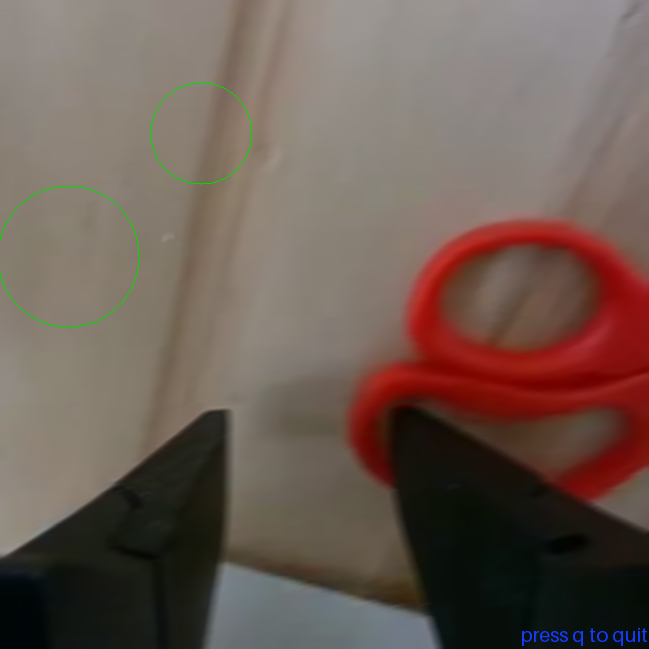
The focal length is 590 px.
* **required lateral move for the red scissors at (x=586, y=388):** Right.
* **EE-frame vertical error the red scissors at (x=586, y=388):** Up: 11 mm.
